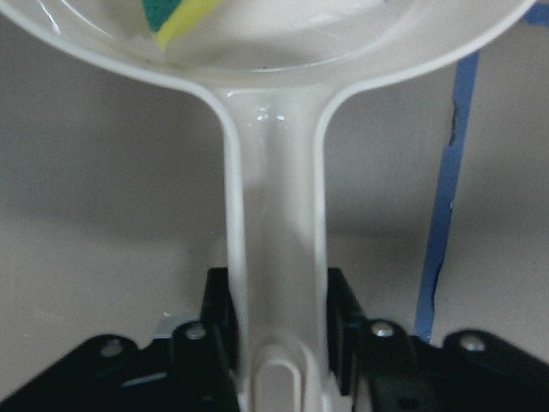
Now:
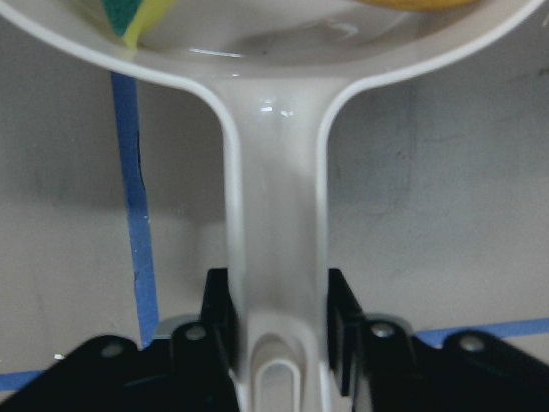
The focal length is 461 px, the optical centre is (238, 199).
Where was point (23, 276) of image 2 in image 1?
hidden
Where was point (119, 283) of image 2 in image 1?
hidden
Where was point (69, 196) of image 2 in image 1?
hidden
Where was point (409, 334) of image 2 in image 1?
on the gripper
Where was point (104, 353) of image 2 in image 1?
on the gripper
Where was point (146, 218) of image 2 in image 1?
hidden
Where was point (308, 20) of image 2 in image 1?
out of view
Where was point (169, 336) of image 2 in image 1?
on the gripper
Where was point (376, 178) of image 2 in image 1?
out of view
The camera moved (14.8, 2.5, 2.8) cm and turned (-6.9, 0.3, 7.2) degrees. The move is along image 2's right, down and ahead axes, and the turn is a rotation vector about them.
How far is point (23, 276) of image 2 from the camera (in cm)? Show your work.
In image 1: hidden, so can't triangulate
Estimated depth ≈ 21.2 cm
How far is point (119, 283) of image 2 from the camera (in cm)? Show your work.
In image 1: hidden, so can't triangulate
Estimated depth ≈ 21.9 cm
